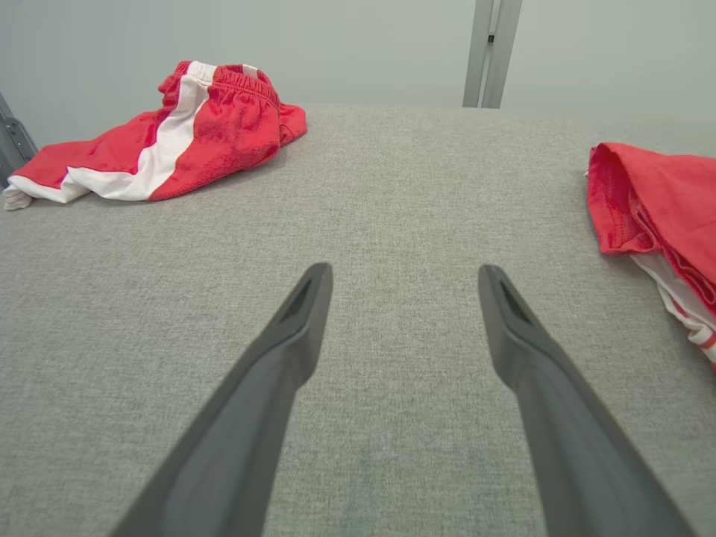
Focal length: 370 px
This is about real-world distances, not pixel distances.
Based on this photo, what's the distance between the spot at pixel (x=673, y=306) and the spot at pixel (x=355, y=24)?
About 27.3 inches.
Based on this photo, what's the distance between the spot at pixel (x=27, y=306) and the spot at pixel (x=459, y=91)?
About 29.3 inches.
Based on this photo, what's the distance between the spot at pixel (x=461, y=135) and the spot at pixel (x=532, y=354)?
About 12.8 inches.
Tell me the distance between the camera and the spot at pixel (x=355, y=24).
About 25.8 inches.
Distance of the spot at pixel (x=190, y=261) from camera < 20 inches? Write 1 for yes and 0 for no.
1
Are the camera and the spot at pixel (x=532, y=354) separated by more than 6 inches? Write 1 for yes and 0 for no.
0
